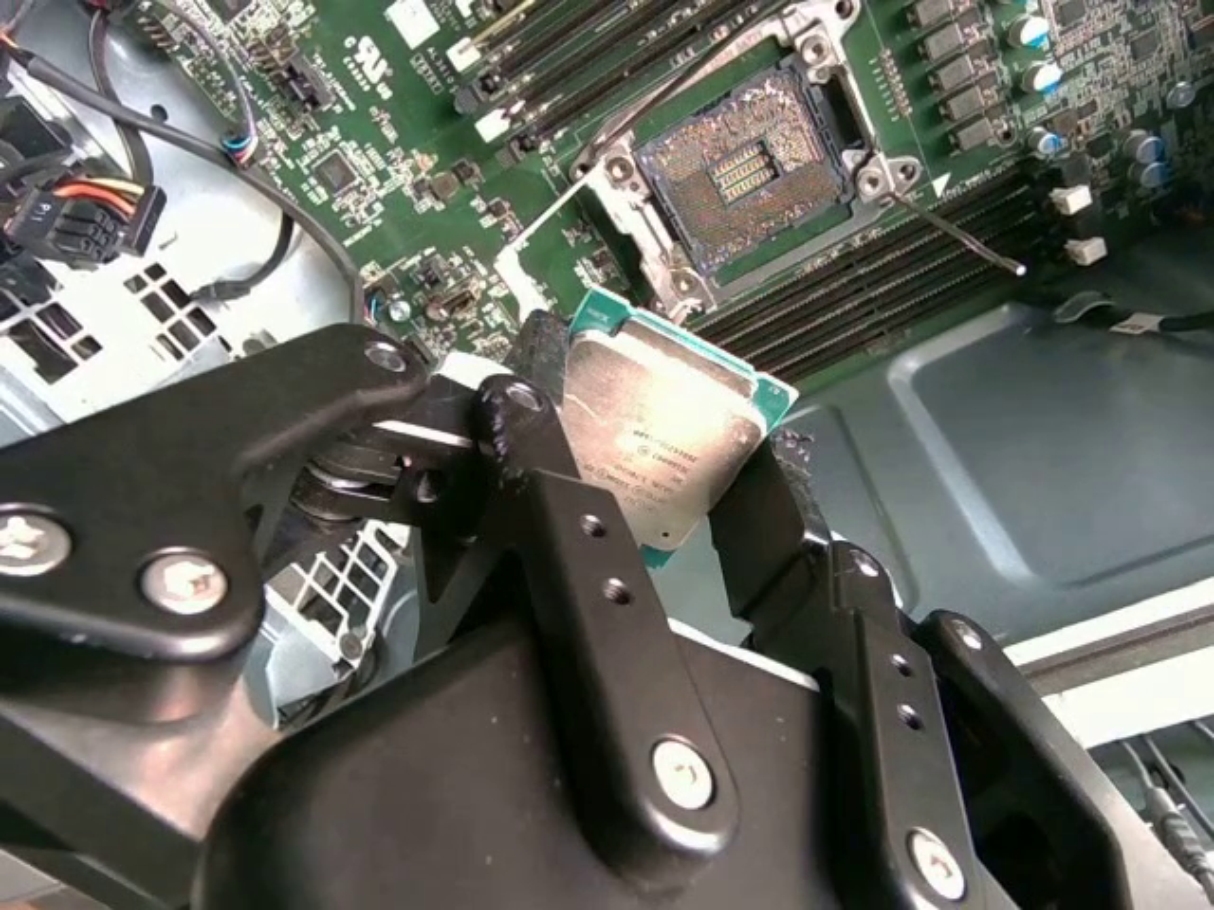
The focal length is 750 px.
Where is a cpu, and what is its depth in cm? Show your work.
Pixel: (664, 431)
Edge pixels: (567, 353), (731, 483)
Size in the image = √((731 - 567)² + (483 - 353)²) = 209 px
Actual size ≈ 4.2 cm
Depth = focal length × actual size / size in the image = 750 × 4.2 / 209 = 15.1 cm
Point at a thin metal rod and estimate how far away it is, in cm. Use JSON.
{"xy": [970, 239], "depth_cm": 26.2}
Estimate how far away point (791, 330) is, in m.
0.28
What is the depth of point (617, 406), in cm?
14.2
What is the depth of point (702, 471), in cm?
14.9
